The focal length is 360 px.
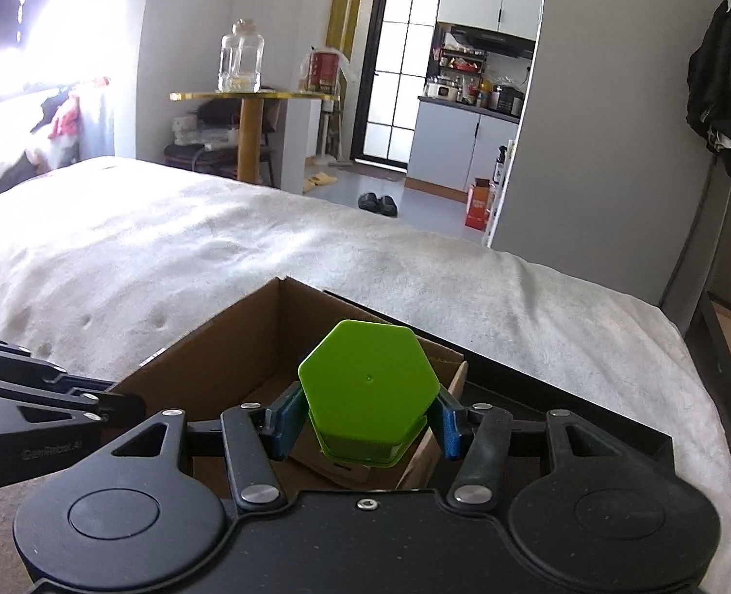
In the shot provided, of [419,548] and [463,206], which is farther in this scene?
[463,206]

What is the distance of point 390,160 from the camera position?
10.475 ft

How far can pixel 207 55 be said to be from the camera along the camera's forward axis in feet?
4.735

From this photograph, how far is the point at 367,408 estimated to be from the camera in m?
0.107

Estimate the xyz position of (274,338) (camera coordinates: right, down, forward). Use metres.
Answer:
(-0.072, 0.032, 0.282)

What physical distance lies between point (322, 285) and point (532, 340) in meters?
0.286

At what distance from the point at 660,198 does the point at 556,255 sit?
57.0 centimetres

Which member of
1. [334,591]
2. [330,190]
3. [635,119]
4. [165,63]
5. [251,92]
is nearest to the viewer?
[334,591]

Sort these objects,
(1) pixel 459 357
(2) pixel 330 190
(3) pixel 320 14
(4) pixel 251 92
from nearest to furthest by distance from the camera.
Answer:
(1) pixel 459 357 → (4) pixel 251 92 → (3) pixel 320 14 → (2) pixel 330 190

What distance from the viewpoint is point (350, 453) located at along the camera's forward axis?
10.7cm

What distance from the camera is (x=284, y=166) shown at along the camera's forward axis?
178.1cm

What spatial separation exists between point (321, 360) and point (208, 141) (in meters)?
1.651

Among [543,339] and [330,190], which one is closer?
[543,339]

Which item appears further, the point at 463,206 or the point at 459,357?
the point at 463,206

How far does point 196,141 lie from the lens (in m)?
1.439

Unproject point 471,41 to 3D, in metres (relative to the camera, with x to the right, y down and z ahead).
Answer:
(0.838, -2.045, 2.288)

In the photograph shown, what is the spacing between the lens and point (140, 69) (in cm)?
115.5

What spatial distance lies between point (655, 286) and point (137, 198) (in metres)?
1.946

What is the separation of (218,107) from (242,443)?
74.05 inches

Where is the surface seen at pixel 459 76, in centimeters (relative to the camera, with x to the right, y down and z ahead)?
(76.0, -178.6, 248.0)

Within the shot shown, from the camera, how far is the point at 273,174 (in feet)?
5.815

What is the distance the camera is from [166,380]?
0.622ft

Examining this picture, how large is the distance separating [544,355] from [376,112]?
3.165 meters
